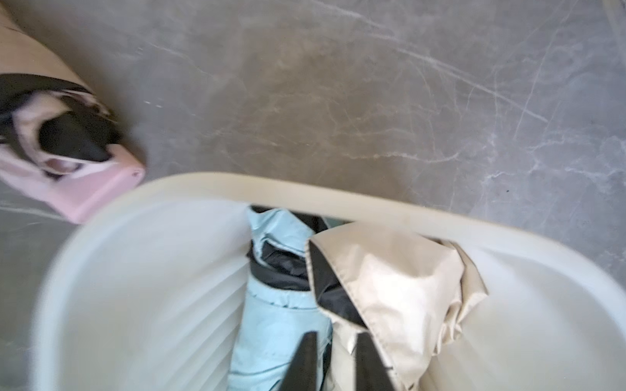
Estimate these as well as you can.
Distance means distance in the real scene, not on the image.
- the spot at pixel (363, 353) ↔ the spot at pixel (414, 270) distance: 56 mm
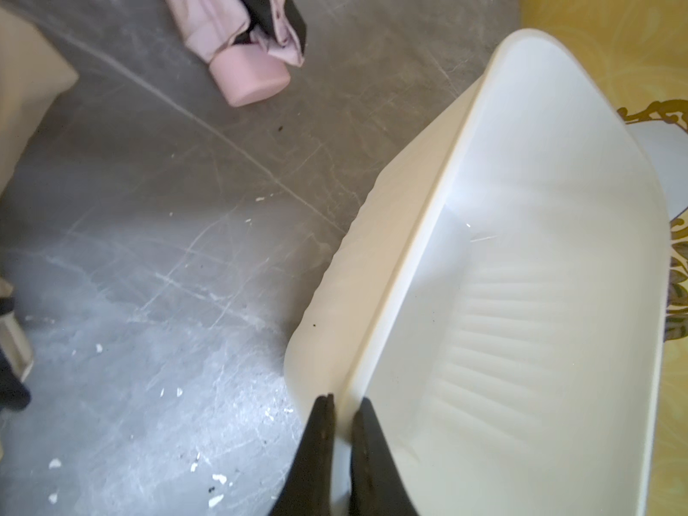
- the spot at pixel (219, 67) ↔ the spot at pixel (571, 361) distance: 278 mm
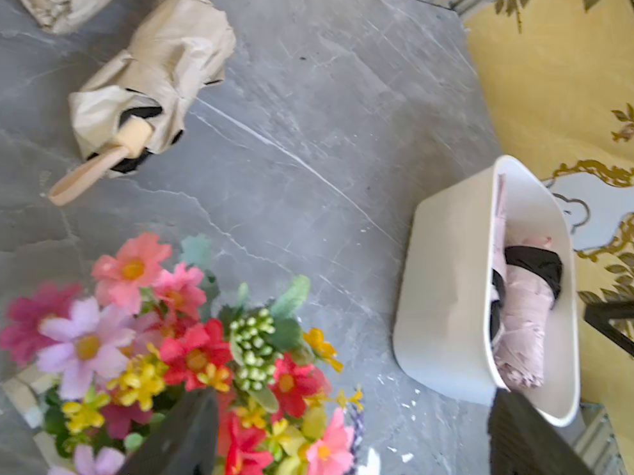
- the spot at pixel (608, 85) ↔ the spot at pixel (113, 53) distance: 713 mm
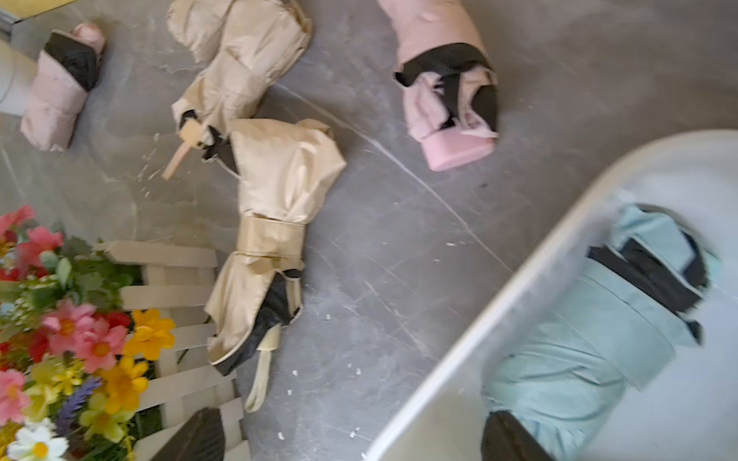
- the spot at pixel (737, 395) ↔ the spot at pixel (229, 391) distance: 390 mm
